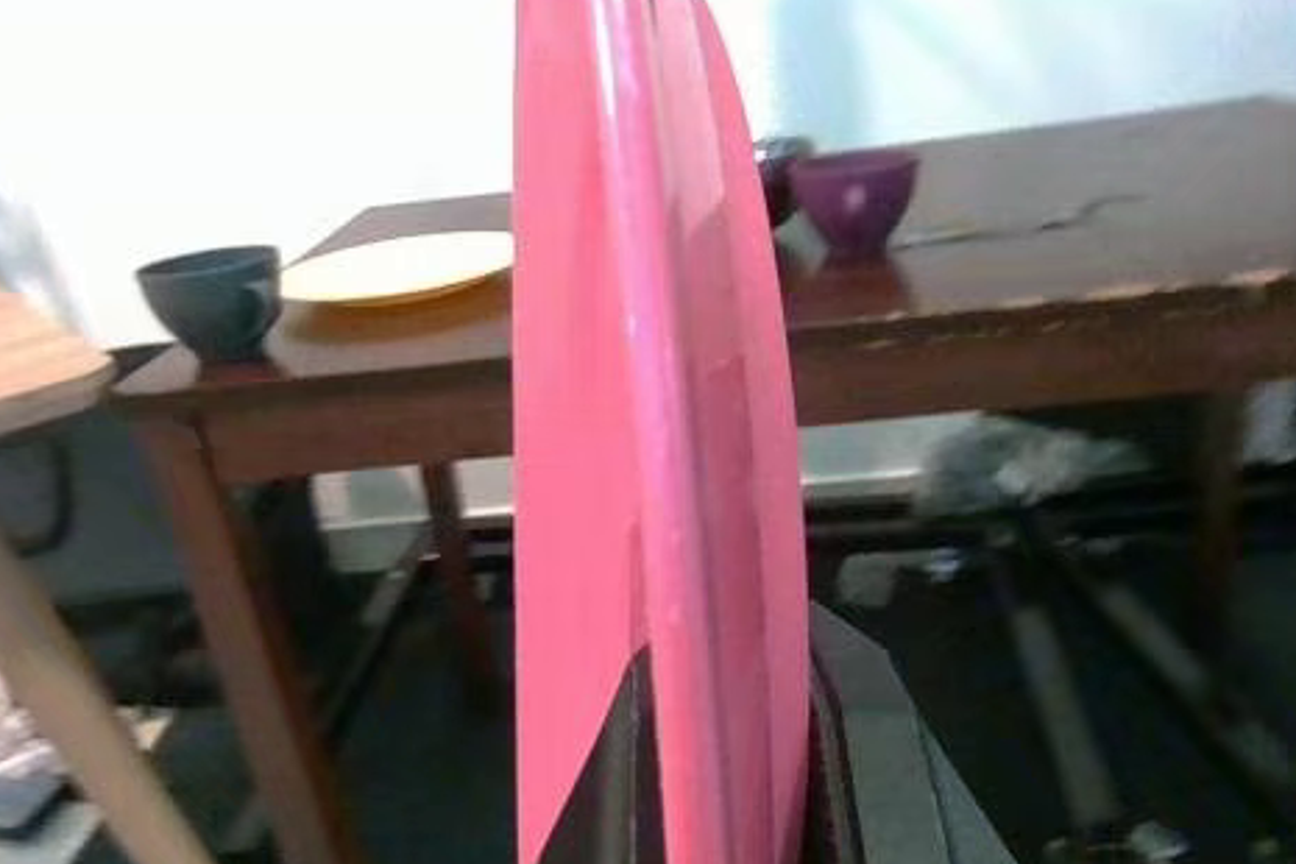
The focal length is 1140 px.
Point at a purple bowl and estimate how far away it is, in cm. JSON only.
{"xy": [857, 193], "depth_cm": 78.8}
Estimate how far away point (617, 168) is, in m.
0.066
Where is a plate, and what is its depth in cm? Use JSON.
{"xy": [436, 263], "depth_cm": 89.0}
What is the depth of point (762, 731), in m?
0.072
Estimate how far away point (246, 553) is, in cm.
77.4
